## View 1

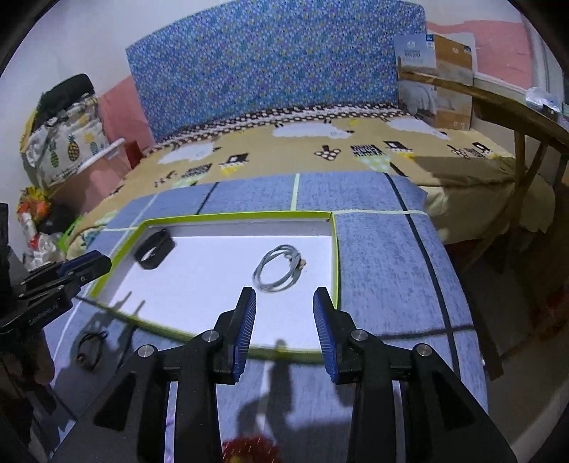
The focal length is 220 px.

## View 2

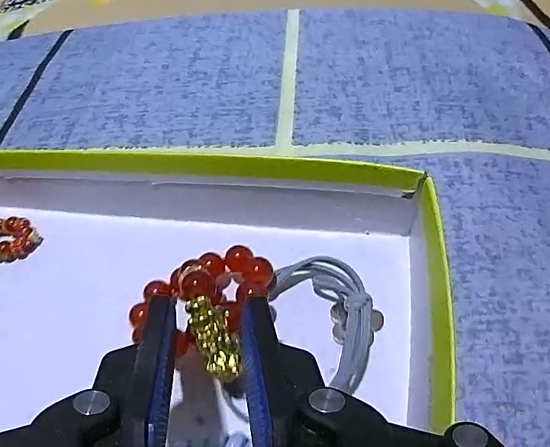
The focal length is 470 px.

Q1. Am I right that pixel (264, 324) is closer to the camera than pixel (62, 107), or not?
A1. yes

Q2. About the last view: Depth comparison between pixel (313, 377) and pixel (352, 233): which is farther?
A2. pixel (352, 233)

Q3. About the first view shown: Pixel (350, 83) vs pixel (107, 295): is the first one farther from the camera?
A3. yes

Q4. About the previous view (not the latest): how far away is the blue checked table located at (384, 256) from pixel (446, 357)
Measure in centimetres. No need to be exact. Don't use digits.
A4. twelve centimetres

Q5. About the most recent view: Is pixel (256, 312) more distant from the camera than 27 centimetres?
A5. no

